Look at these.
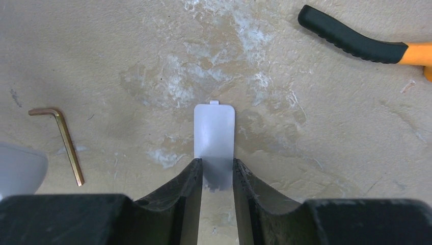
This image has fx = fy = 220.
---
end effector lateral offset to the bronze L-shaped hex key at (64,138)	11.1 centimeters to the left
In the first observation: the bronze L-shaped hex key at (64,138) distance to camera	15.9 centimeters
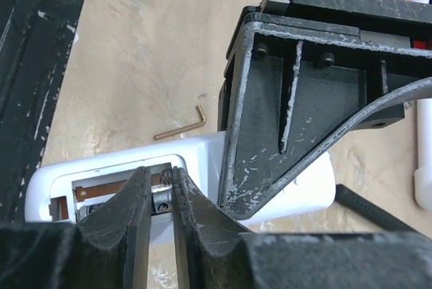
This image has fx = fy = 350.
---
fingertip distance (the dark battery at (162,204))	1.2 centimeters
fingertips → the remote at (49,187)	4.9 centimeters
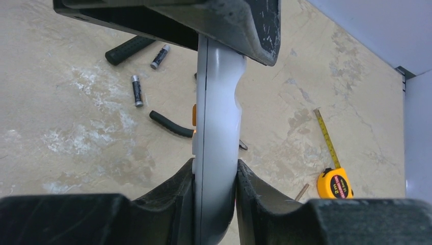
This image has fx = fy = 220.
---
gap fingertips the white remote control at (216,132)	5.2 centimeters
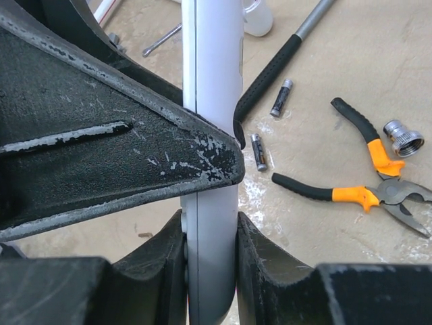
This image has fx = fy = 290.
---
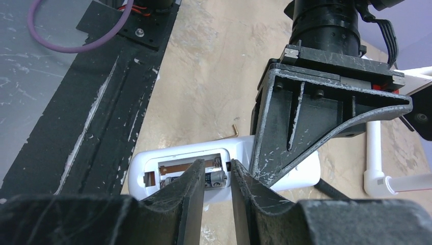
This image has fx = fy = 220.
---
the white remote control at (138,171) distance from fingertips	5.6 centimeters
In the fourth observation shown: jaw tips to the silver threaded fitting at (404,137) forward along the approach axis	9.3 centimeters
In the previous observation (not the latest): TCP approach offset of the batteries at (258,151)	14.3 centimeters
